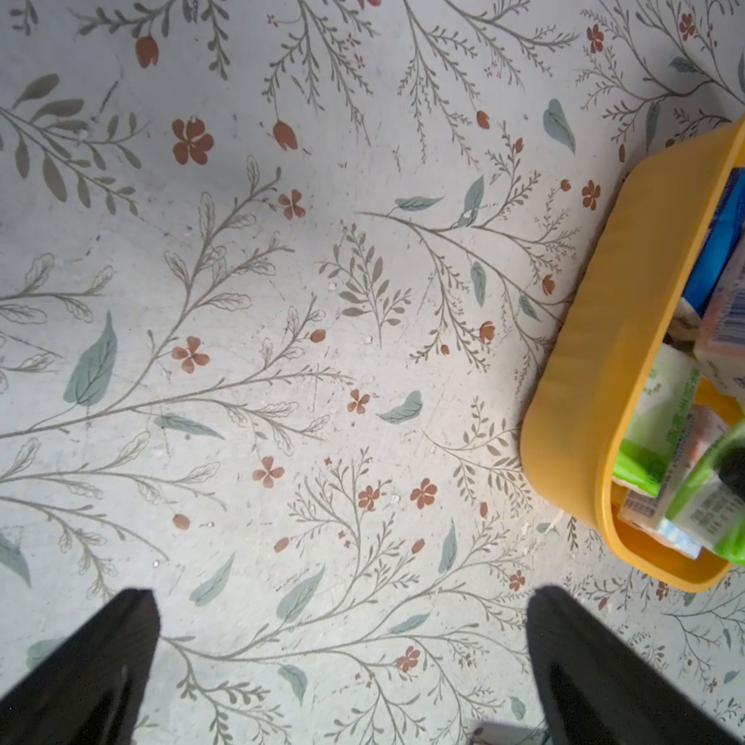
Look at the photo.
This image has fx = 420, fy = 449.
How far apart sideways are the gripper tips and the barcode at (x=739, y=327), and in what direction?
Looks like 19.4 cm right.
The green packet at (x=673, y=381) is how far from the camera?
Depth: 21.5 cm.
The barcode at (x=739, y=327) - up or down from the tool axis in the wrist image?
Direction: up.
teleop check: sideways distance from claw to the green packet at (x=673, y=381)?
Just about 17.4 cm right.
